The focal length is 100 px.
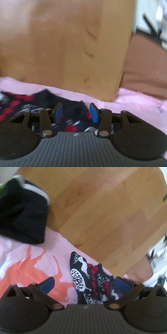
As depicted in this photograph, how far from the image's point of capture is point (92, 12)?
15.7 cm

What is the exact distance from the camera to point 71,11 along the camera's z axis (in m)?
0.16

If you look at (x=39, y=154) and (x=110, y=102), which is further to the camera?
(x=110, y=102)

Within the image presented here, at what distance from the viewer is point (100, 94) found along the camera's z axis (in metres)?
0.26

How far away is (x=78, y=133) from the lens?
5.8 centimetres

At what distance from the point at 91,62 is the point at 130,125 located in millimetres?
174

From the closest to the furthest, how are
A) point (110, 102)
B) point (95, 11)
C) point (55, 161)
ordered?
point (55, 161), point (95, 11), point (110, 102)

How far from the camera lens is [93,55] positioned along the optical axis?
0.677 feet

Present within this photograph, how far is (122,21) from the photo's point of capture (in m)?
0.16

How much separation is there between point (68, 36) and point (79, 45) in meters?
0.03

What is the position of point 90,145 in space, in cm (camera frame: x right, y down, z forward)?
(0.5, 3.6, 4.7)

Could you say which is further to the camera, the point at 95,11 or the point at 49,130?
the point at 95,11

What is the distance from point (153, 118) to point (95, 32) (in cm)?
28.6

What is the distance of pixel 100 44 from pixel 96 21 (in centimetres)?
5.0

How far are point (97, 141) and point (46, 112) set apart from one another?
0.06 meters

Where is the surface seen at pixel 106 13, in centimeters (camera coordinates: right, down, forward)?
(4.9, -14.2, 15.4)

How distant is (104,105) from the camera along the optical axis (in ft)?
0.82

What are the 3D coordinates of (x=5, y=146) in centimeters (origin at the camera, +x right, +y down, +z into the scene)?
(-4.5, 3.8, 3.3)

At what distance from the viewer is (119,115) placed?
0.08 meters

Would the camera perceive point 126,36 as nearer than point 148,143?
No

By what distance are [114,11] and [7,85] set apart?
0.38 m

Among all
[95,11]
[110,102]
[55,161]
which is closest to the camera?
[55,161]

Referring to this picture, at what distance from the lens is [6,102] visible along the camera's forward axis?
187 millimetres
